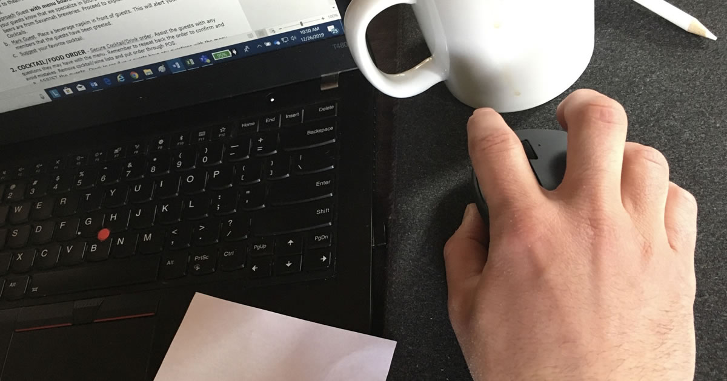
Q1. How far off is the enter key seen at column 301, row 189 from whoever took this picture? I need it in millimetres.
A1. Maybe 448 millimetres.

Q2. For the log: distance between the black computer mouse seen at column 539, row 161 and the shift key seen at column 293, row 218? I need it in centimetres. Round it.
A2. They're about 16 centimetres apart.

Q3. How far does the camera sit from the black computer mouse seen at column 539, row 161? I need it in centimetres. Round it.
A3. It's about 38 centimetres away.

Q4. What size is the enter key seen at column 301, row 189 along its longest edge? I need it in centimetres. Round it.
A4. Maybe 4 centimetres.

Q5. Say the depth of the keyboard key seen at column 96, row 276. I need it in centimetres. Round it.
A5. Depth: 46 centimetres.

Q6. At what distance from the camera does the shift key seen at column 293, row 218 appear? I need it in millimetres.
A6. About 438 millimetres from the camera.

